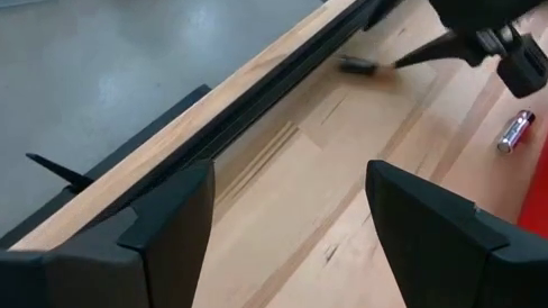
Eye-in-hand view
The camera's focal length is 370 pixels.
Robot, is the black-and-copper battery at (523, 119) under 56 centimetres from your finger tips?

Yes.

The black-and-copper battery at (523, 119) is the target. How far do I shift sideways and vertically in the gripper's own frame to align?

Right by 22.0 centimetres and down by 5.7 centimetres.

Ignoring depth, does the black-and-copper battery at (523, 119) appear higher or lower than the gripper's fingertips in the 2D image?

Higher.

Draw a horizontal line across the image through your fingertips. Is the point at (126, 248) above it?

No.

